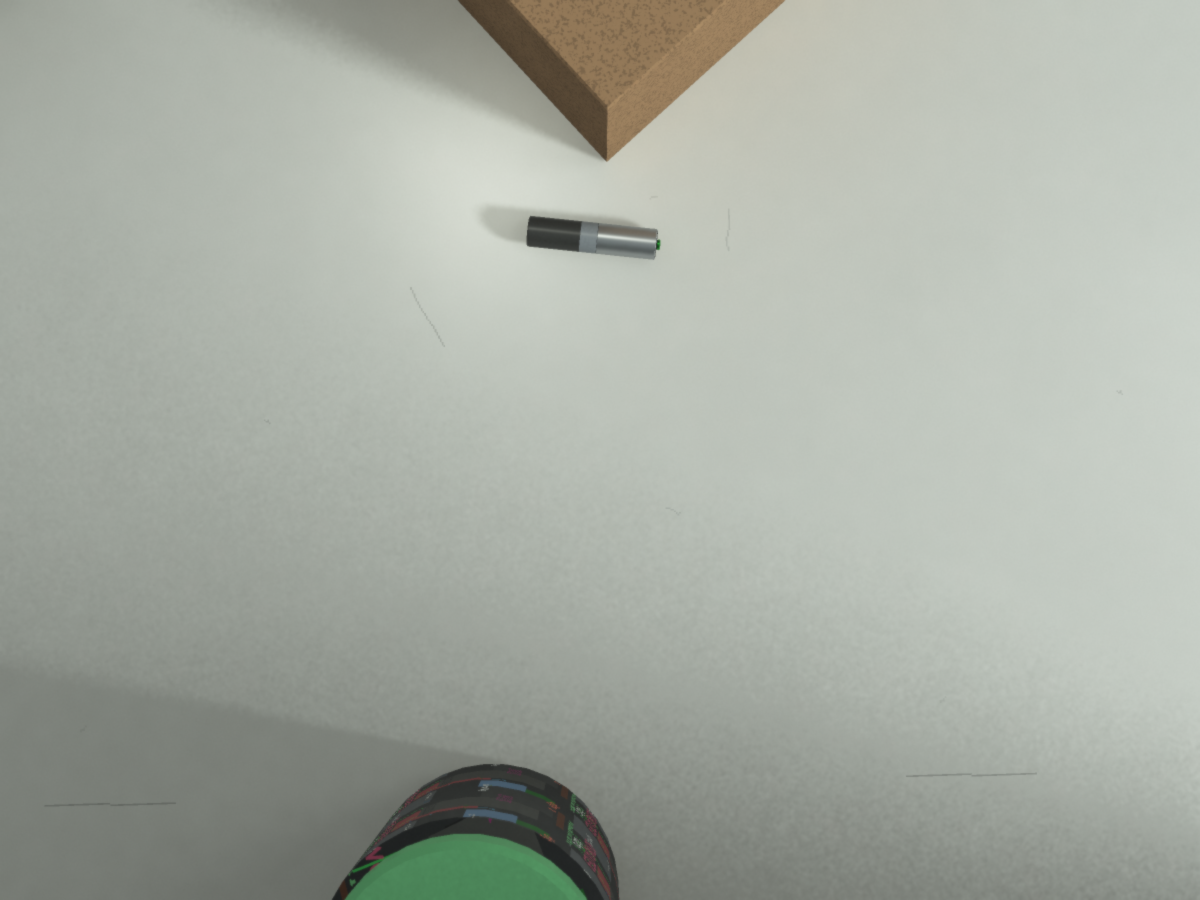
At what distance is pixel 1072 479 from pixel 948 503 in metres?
0.043

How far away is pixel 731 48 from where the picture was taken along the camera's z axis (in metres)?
0.628

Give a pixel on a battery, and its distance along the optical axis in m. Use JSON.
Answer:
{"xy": [592, 237], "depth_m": 0.617}

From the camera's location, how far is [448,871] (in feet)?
1.557

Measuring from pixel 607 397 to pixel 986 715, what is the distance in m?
0.168

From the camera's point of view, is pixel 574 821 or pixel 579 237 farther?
pixel 579 237

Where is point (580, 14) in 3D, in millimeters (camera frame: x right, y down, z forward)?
(-6, -132, 553)

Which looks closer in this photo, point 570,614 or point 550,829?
point 550,829

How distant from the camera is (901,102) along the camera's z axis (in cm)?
63.0

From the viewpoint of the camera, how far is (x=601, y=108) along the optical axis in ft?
1.831

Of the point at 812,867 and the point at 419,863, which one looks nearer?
the point at 419,863

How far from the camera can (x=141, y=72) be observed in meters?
0.630

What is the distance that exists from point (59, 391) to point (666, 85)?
23.1 cm

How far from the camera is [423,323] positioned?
2.054 feet

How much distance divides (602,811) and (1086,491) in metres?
0.197

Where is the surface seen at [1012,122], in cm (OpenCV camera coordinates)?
(14.2, -11.3, 62.9)

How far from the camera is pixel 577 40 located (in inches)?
21.76

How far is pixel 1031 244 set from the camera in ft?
2.058
